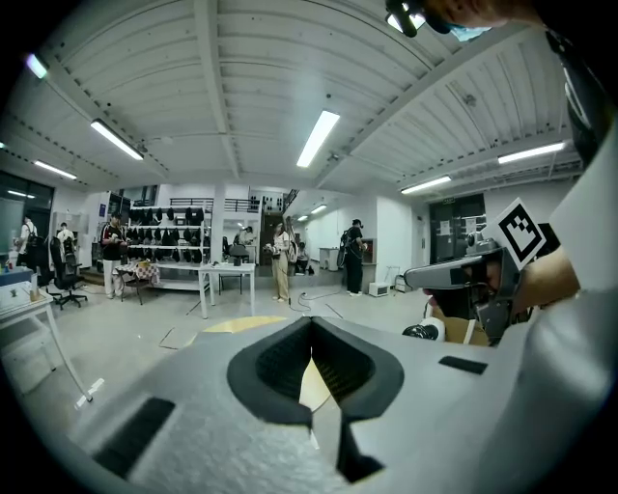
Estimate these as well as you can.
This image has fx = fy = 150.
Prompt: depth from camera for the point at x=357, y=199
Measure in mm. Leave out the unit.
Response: 4042

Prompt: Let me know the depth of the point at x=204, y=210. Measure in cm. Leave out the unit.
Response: 266.9

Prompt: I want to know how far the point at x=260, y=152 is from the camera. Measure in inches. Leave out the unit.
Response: 102.4

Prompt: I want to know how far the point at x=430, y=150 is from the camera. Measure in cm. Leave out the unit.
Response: 193.6

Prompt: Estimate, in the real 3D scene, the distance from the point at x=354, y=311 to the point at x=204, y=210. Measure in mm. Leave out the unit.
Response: 3611

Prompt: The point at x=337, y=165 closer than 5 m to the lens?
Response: yes

